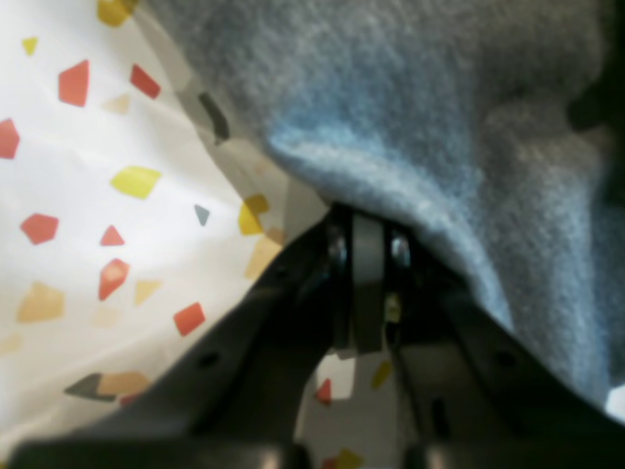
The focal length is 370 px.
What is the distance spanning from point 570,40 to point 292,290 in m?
0.119

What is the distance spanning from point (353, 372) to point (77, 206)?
0.333 feet

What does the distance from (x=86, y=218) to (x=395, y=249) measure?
97 millimetres

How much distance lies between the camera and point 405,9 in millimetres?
106

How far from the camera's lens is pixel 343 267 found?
0.096m

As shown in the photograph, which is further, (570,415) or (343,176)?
(343,176)

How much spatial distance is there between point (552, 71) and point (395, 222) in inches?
3.09

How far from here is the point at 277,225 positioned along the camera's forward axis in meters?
0.126

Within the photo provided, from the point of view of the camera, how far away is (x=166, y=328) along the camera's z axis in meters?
0.125

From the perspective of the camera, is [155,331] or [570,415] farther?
[155,331]

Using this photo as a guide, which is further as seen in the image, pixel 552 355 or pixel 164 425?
pixel 552 355

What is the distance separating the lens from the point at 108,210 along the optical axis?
12.6 centimetres

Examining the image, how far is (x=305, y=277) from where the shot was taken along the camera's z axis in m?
0.088

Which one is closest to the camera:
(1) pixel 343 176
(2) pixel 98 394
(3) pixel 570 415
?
(3) pixel 570 415

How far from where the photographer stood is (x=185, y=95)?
124 mm

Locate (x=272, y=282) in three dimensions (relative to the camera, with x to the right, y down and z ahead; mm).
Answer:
(-9, 11, 88)

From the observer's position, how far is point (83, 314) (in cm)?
12.6

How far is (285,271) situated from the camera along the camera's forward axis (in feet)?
0.302

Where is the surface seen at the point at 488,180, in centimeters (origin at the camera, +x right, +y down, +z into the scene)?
(5.6, -1.7, 11.1)

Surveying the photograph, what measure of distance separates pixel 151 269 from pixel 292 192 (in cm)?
5.1

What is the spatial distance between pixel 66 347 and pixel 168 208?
0.054 metres

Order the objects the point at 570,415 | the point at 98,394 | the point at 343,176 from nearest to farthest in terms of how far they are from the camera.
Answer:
the point at 570,415 < the point at 343,176 < the point at 98,394

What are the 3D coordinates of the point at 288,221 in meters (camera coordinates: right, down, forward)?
(-0.008, -0.004, 0.126)
